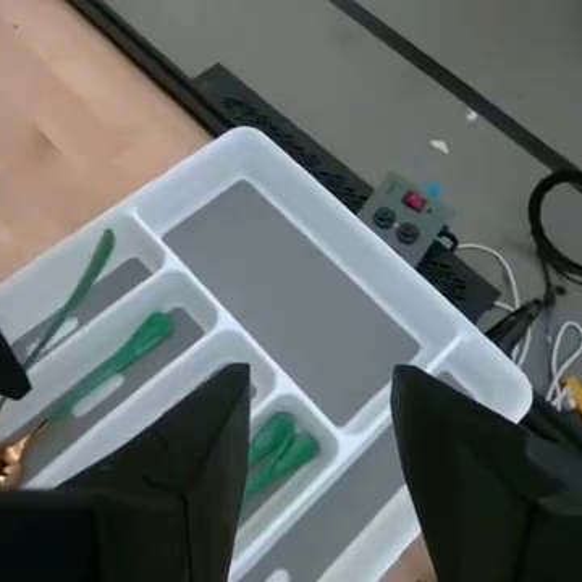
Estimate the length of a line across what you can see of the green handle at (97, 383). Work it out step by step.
True size ≈ 10.9 cm
Edge pixels: (57, 421), (171, 315)
Apparent size = √((171 - 57)² + (421 - 315)²) = 156 px
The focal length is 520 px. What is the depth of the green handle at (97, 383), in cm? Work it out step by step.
Distance = focal length · true size / apparent size = 520 · 10.9 / 156 = 36.3 cm
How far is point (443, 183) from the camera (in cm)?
153.0
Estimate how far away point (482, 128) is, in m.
1.626
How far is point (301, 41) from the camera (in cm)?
172.8
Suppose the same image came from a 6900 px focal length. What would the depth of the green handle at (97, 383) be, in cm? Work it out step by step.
Distance = focal length · true size / apparent size = 6900 · 10.9 / 156 = 482.1 cm
